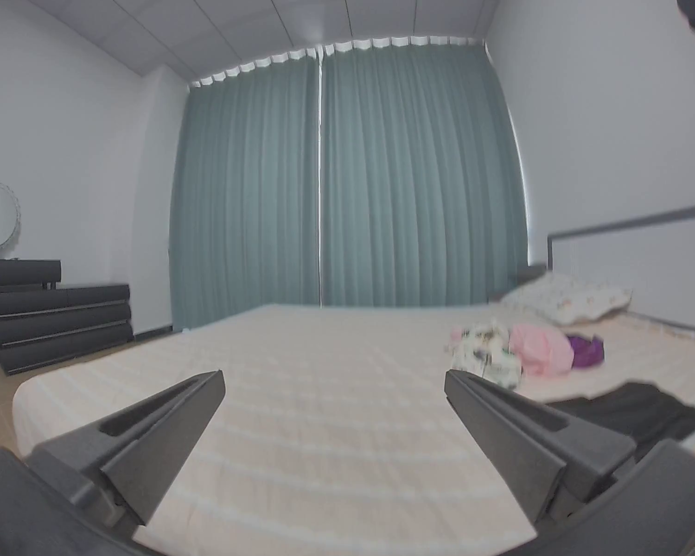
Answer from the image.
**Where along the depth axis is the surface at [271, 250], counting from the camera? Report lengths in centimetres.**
~198 cm

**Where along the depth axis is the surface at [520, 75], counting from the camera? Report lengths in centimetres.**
~127 cm

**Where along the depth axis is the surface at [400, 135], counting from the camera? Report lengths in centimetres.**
~178 cm

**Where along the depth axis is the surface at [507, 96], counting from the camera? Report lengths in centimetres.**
~155 cm

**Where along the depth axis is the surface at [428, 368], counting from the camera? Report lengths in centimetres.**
~63 cm

